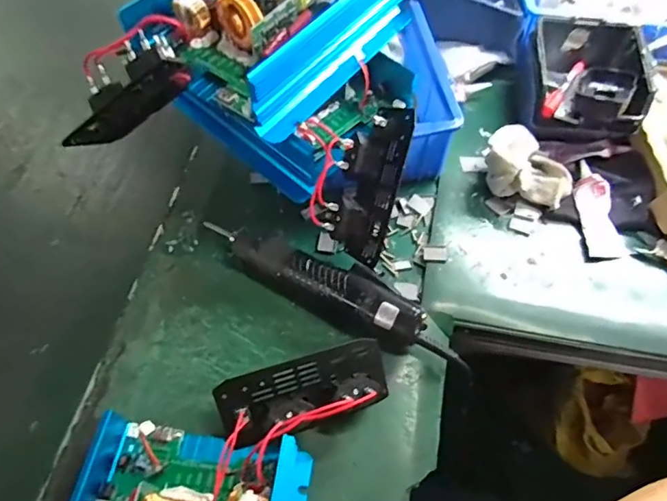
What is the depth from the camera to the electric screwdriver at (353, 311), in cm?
46.5
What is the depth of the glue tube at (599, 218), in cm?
54.1
